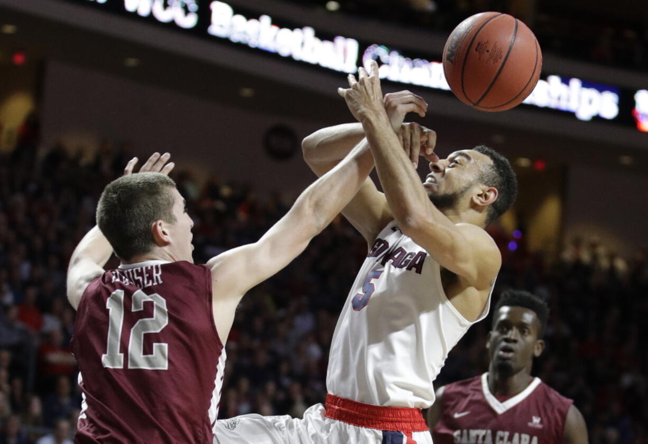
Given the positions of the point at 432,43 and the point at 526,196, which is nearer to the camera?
the point at 432,43

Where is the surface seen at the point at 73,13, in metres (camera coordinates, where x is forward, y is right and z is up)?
(13.18, -3.80, 3.16)

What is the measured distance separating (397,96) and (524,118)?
1409 centimetres

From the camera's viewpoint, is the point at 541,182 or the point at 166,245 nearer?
the point at 166,245

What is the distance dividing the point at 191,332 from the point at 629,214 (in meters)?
19.4

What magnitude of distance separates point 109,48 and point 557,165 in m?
11.2

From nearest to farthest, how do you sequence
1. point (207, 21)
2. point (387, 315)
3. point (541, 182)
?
point (387, 315) < point (207, 21) < point (541, 182)

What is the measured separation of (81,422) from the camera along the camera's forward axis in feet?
10.1

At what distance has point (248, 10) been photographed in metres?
15.0

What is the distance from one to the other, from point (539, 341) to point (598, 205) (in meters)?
15.8

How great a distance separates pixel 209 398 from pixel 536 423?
302 centimetres

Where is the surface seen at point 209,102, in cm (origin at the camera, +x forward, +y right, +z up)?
(1809, -240, 249)

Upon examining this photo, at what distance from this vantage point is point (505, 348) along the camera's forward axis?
18.2 ft

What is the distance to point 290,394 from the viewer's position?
10977 mm

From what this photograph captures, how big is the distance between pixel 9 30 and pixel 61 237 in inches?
178

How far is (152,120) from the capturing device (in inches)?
690

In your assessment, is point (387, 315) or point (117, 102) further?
point (117, 102)

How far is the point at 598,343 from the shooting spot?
1591 centimetres

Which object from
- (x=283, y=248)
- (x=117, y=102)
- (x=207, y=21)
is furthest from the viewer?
(x=117, y=102)

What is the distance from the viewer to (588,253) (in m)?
20.0

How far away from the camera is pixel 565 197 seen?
20562mm

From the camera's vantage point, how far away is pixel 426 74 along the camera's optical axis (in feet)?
53.9

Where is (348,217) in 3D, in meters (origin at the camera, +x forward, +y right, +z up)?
(4.37, 0.12, 0.02)
